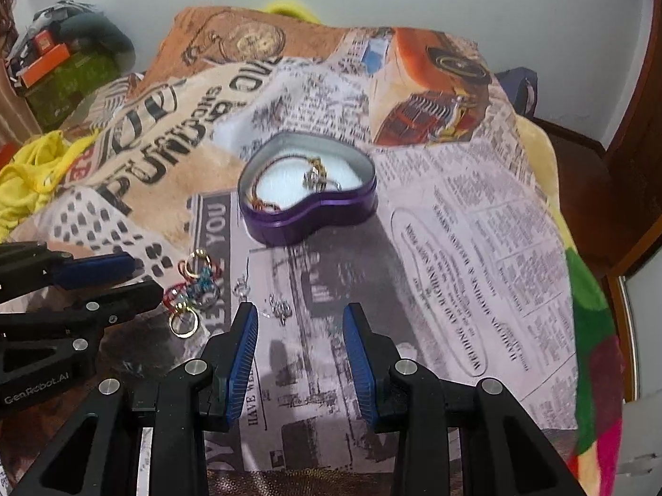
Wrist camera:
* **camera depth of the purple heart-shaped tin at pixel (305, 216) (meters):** 0.195
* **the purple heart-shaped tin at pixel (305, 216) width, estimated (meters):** 0.102
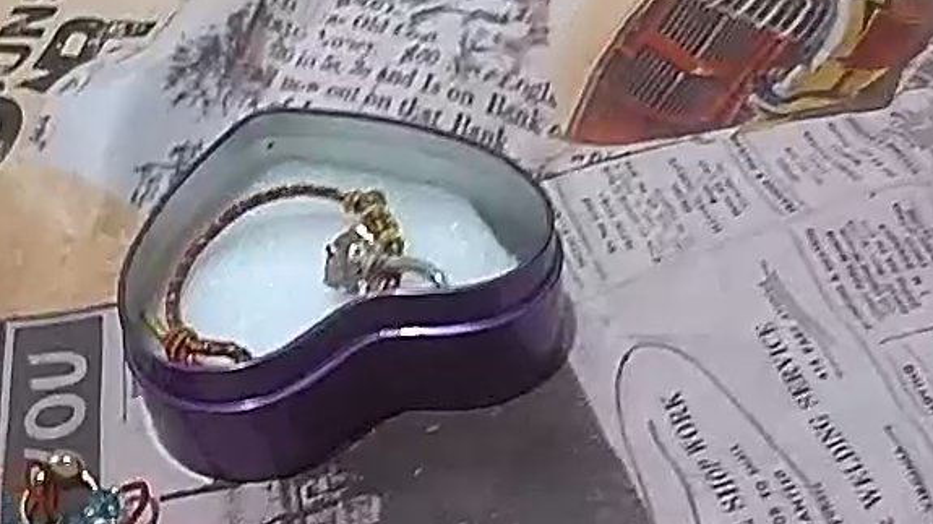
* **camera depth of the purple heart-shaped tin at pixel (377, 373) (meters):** 0.216
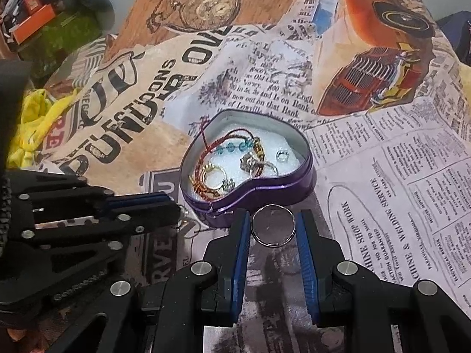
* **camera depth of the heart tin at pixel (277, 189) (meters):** 0.184
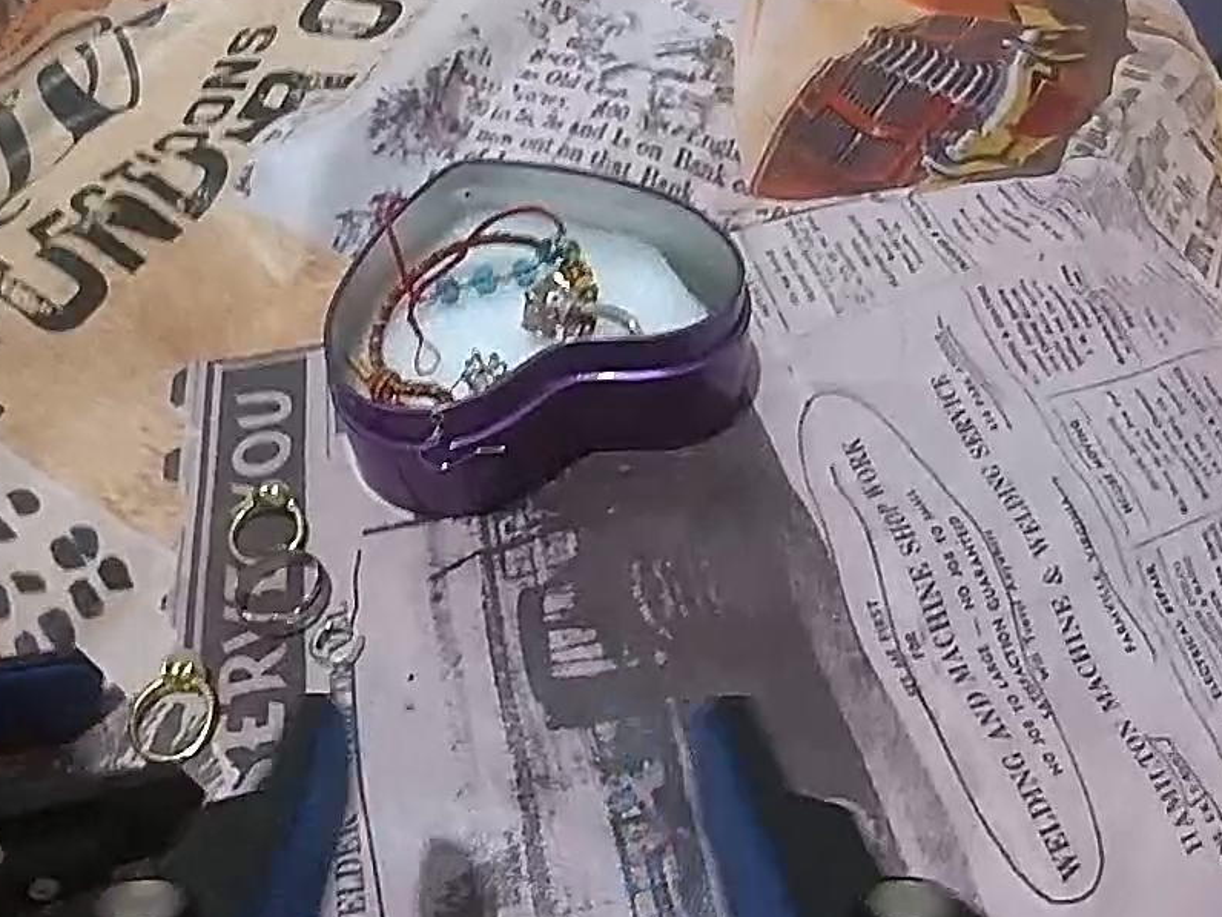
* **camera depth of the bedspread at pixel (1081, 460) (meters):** 0.196
